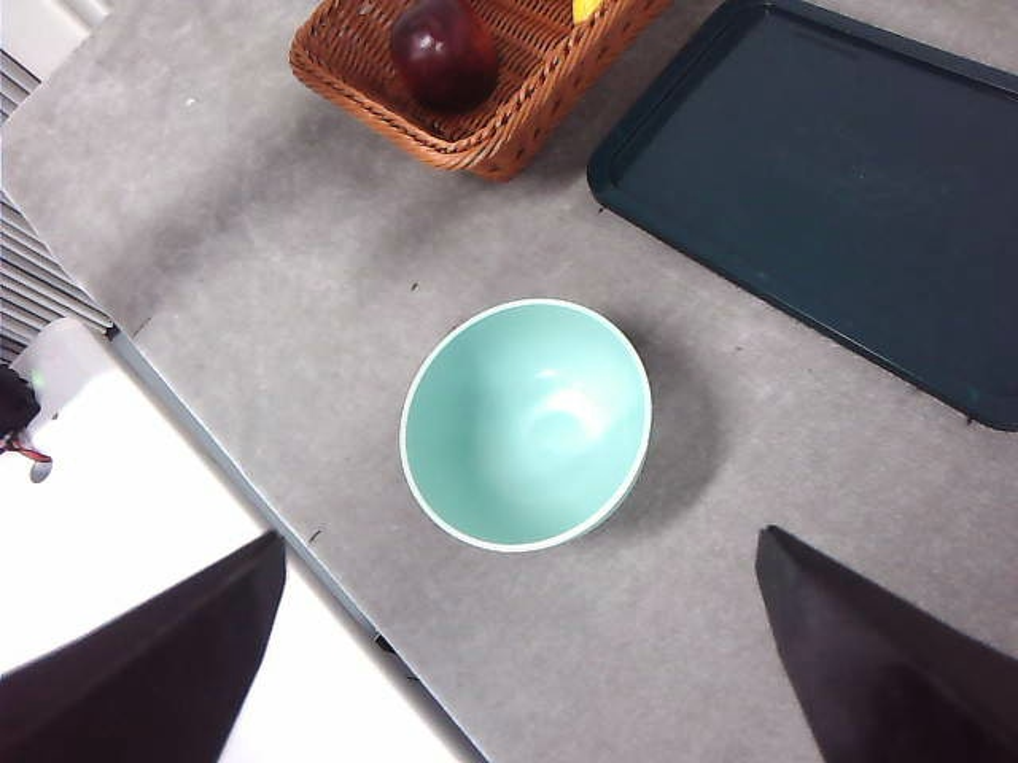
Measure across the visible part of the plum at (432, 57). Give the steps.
True size ≈ 6.6 cm
Edge pixels: (392, 57), (497, 57)
Size in pixels = 497 - 392 = 105 px
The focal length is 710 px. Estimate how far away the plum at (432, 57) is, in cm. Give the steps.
Distance from the camera = focal length · true size / size in pixels = 710 · 6.6 / 105 = 44.6 cm
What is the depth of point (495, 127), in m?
0.386
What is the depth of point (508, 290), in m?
0.421
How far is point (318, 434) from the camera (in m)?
0.427
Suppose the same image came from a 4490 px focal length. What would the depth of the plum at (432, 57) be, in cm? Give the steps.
Distance from the camera = focal length · true size / size in pixels = 4490 · 6.6 / 105 = 282.2 cm
